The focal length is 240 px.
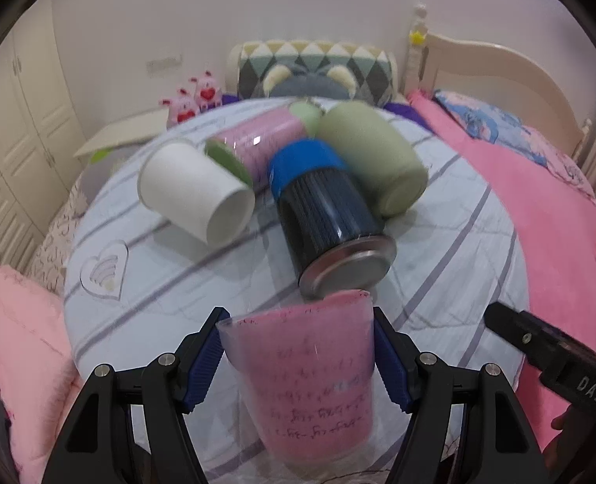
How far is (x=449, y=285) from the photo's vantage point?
6.40 inches

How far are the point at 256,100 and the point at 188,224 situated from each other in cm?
35.8

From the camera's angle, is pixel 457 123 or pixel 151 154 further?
pixel 457 123

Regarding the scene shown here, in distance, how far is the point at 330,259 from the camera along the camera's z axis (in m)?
0.123

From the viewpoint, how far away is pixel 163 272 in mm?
171

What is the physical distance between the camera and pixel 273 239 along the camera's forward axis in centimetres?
19.6

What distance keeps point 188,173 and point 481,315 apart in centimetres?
25.1

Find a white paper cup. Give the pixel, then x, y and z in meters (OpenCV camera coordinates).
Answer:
[195, 191], at (-0.071, -0.036, 0.156)

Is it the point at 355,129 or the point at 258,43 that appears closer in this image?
the point at 355,129

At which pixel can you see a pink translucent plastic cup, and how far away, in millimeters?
(308, 374), 72 millimeters

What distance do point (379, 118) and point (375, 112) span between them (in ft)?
0.037

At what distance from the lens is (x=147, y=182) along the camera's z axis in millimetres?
163

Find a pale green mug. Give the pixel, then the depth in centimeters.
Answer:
(374, 164), 18.0 centimeters

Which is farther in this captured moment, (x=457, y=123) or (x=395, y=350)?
(x=457, y=123)

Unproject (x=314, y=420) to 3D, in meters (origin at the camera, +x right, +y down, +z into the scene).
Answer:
(0.006, 0.063, 0.068)

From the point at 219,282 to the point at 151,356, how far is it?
0.076 meters

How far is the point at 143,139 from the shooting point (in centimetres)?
90.8

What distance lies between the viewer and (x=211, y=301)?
15.8cm

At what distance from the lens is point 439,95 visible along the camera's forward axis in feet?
2.850

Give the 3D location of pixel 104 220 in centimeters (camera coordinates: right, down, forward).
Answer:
(-22.1, -2.6, 21.0)
